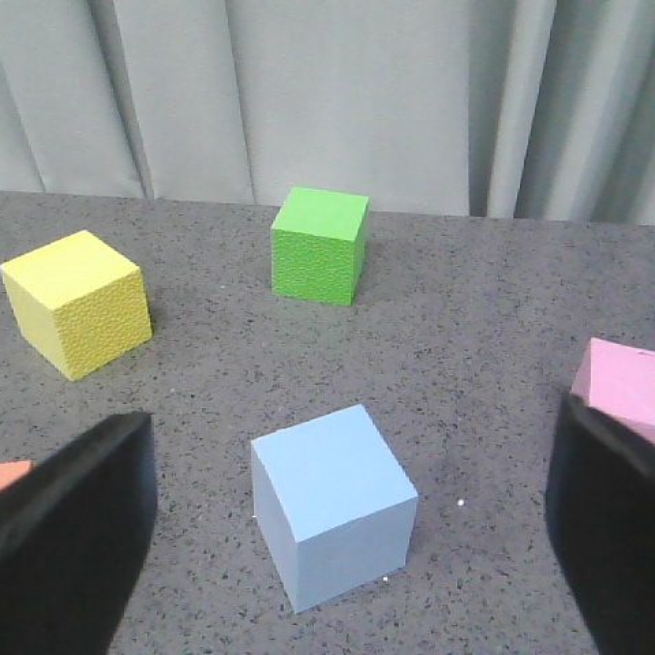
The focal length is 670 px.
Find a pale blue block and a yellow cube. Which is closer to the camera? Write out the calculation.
Pale blue block: at (333, 494), depth ≈ 29.9 cm
Yellow cube: at (75, 294), depth ≈ 39.8 cm
Compare the depths: 29.9 < 39.8
Answer: pale blue block
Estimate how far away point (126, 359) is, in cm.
44.2
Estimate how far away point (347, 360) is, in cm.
45.3
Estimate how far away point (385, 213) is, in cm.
60.4
